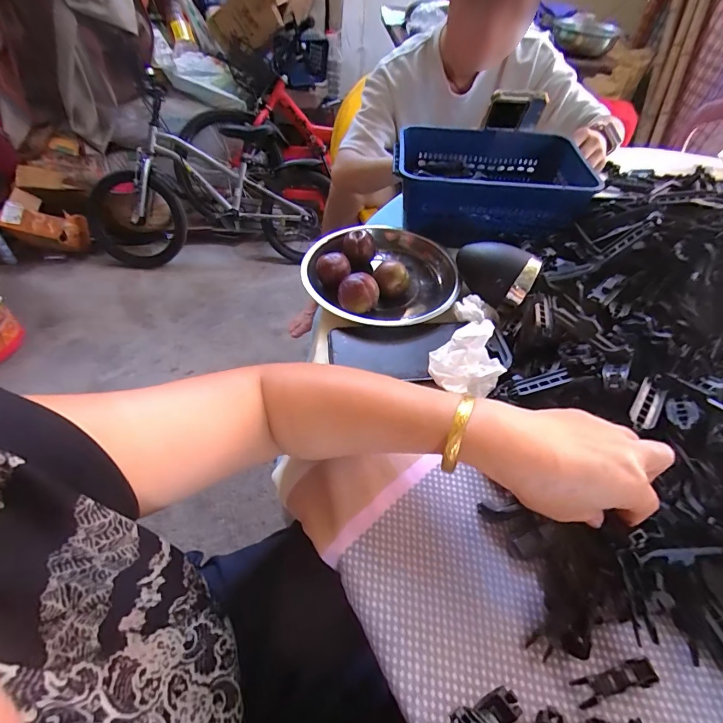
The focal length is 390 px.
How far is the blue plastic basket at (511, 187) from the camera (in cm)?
56.5
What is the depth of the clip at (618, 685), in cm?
24.5
